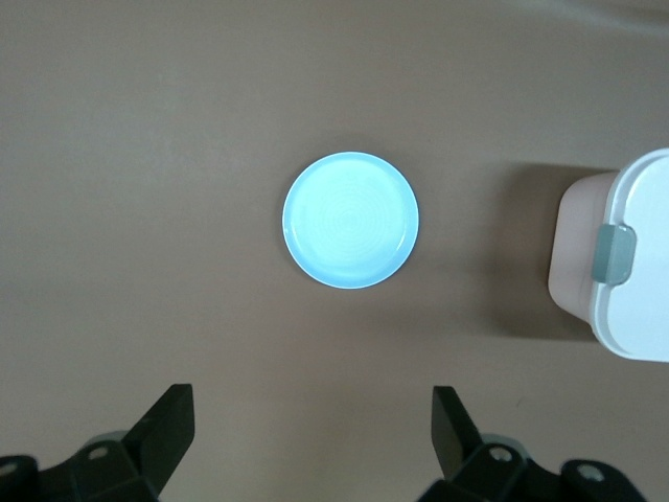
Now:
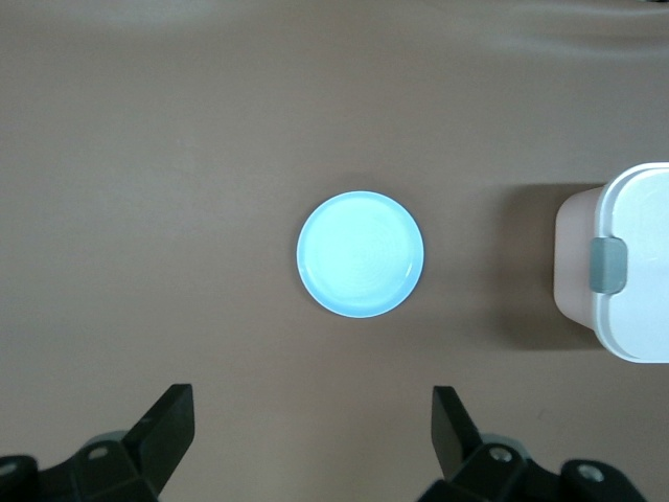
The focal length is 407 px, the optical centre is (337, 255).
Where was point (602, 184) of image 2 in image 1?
[615, 169]
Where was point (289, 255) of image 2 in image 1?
[274, 215]
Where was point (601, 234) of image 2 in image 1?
[611, 221]
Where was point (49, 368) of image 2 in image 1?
[2, 316]
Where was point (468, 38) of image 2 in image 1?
out of view
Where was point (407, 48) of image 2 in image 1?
out of view
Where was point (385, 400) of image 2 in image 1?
[363, 376]
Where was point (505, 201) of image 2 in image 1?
[509, 178]
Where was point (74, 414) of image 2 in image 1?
[29, 367]
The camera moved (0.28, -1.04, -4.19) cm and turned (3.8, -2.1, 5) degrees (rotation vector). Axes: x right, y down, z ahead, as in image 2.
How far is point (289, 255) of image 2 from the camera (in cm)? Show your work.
In image 1: (274, 215)
Lens distortion: small
Without the rotation = (274, 215) rotated by (-3.8, 2.1, -5) degrees = (287, 247)
Shift in y = 247 − 255 = -8 px, too small to triangulate
Depth by eye ≈ 61.0 cm
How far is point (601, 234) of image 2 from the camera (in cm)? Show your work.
In image 1: (611, 221)
Lens distortion: small
Without the rotation = (611, 221) rotated by (-3.8, 2.1, -5) degrees = (629, 223)
Shift in x = 629 − 601 = 28 px
Pixels from centre = 629 − 337 = 292 px
Depth = (focal length × move right − pixels from centre × move ahead) / shift = (407 × 0.28 − 292 × (-4.19)) / 28 = (113.96 − (-1223.48)) / 28 = 1337.44 / 28 = 47.8 cm
